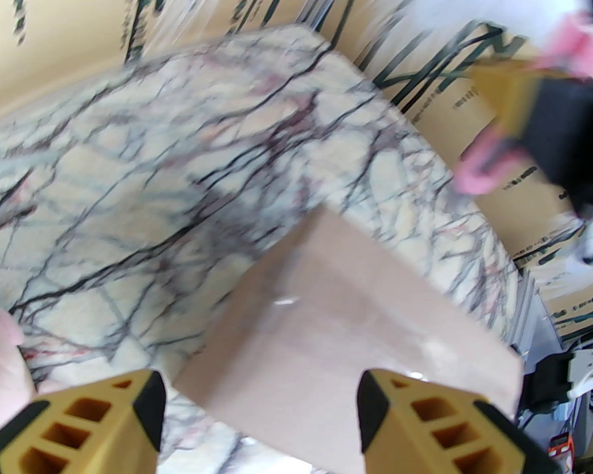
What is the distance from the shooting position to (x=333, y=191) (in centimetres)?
43.4

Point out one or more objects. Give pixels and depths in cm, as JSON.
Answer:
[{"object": "express box", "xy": [349, 334], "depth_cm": 16.3}]

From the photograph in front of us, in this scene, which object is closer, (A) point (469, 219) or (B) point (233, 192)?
(B) point (233, 192)

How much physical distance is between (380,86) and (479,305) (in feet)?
1.533

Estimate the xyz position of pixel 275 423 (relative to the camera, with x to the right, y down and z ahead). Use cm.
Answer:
(-0.8, 8.8, 14.3)

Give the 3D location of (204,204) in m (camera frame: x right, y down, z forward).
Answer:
(-0.095, -0.034, 0.348)

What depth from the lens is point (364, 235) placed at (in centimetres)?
19.9

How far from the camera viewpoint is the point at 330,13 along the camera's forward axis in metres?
0.606

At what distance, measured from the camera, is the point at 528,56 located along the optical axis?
41.3cm

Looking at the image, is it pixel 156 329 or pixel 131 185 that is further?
pixel 131 185

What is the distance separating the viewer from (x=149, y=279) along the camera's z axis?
292mm

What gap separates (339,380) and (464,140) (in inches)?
23.54

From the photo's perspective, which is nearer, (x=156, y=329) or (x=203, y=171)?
(x=156, y=329)

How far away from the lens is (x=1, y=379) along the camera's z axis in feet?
0.453

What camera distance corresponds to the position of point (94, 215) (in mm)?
288

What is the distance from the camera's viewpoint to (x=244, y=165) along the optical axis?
1.276ft

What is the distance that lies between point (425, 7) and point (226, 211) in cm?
52.0

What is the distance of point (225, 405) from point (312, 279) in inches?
2.89
